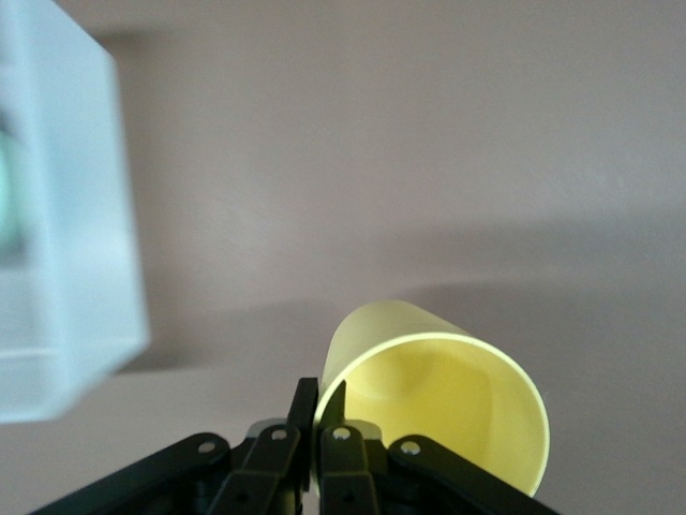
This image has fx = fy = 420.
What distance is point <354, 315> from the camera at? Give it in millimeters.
206mm

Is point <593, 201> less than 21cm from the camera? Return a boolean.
False

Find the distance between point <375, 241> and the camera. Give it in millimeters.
296mm

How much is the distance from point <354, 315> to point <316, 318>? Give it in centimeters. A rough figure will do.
10cm

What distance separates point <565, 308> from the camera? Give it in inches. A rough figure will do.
12in

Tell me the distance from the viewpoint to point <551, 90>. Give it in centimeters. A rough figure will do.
29cm

